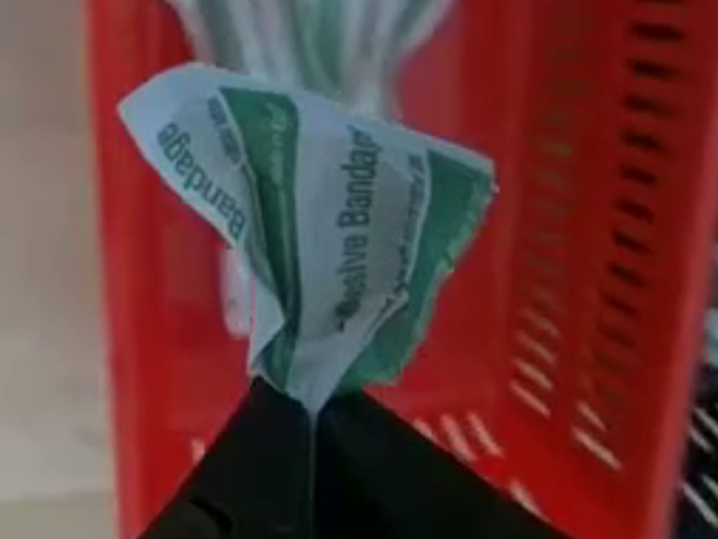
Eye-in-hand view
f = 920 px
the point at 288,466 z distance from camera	80 mm
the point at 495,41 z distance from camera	213 mm
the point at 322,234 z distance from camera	100 mm
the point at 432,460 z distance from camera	83 mm
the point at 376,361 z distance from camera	102 mm
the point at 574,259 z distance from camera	213 mm
